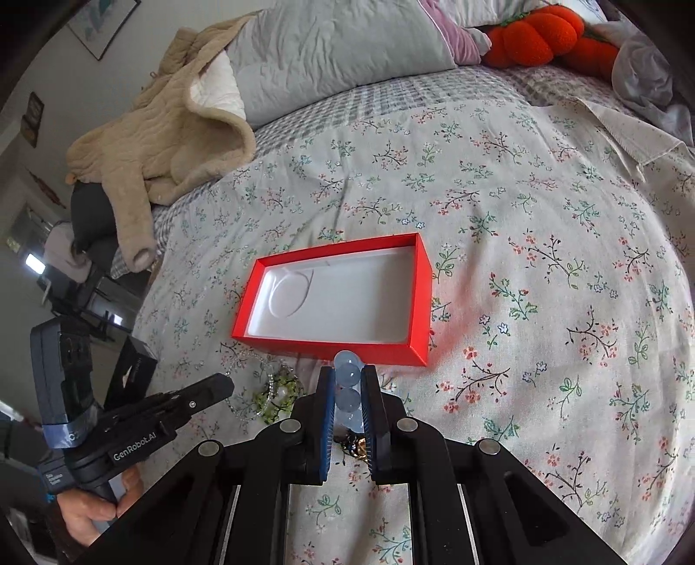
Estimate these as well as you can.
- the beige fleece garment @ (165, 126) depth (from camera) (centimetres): 62.6
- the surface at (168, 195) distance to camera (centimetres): 73.1
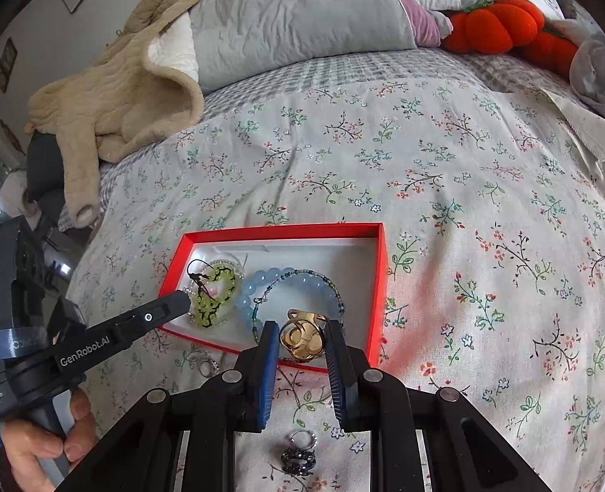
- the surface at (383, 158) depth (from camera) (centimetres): 28.2
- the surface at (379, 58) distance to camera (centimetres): 43.6
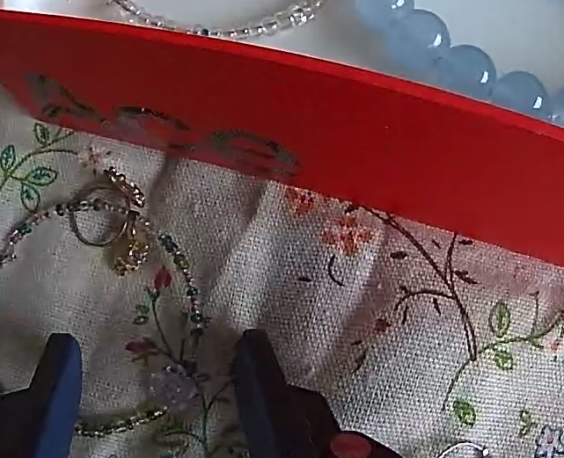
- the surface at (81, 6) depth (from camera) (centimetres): 11.0
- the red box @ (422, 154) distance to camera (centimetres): 9.2
